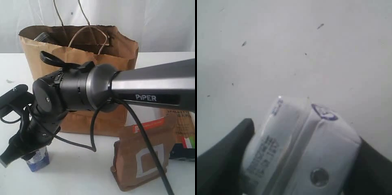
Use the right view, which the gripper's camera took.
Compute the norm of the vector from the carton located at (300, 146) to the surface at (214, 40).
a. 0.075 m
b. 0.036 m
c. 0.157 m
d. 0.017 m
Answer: c
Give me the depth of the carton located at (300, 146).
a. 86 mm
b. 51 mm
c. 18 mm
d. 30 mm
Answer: a
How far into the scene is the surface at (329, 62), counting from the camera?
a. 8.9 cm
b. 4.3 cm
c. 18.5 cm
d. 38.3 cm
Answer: c
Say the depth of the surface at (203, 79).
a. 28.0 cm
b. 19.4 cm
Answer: b
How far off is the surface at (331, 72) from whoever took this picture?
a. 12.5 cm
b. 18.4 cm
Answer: b
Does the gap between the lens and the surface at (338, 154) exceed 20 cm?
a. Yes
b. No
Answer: b
